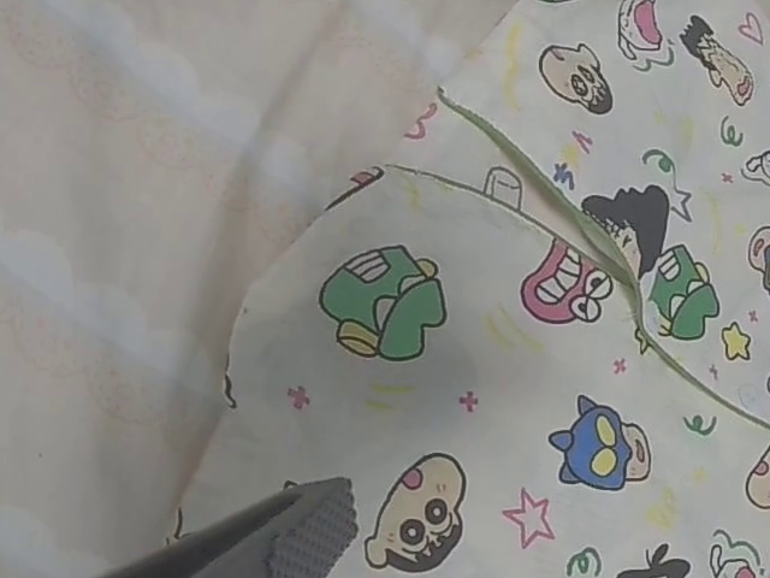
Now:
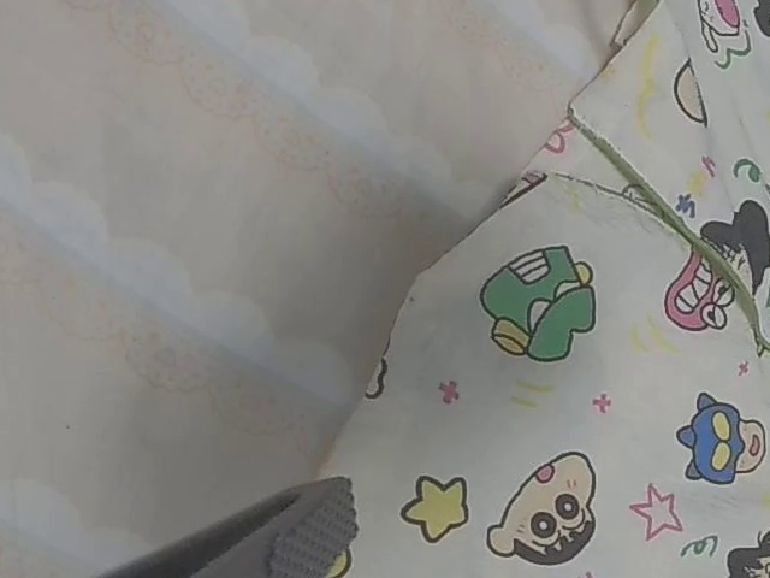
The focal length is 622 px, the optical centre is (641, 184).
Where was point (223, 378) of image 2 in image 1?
[177, 410]
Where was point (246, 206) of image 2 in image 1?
[198, 252]
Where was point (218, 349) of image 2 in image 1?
[173, 384]
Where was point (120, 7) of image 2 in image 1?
[83, 68]
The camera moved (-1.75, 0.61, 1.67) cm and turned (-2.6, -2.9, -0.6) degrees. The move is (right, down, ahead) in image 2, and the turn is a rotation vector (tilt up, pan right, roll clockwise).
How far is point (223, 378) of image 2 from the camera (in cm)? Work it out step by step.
In image 1: (177, 410)
Lens distortion: too large to triangulate
Depth by eye ≈ 15.6 cm
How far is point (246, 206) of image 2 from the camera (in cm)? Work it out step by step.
In image 1: (198, 252)
Lens distortion: too large to triangulate
Depth by eye ≈ 16.9 cm
